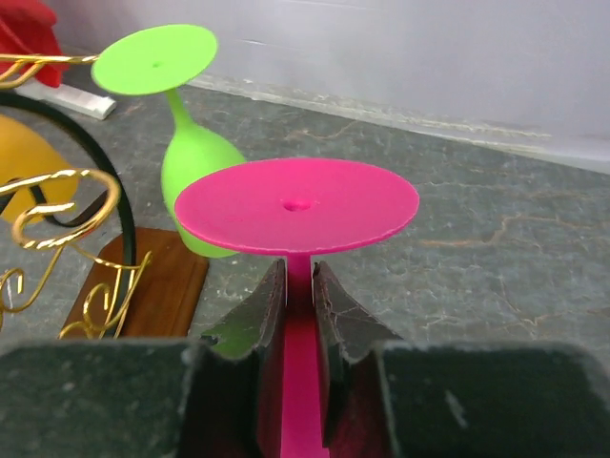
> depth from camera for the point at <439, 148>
about 0.49 m
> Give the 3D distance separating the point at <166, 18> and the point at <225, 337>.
about 0.57 m
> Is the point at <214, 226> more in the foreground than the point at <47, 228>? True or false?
true
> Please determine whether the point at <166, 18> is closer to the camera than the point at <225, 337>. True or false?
false
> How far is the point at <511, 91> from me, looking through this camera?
about 0.43 m
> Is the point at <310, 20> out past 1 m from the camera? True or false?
false
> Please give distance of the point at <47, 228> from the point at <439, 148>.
about 0.53 m
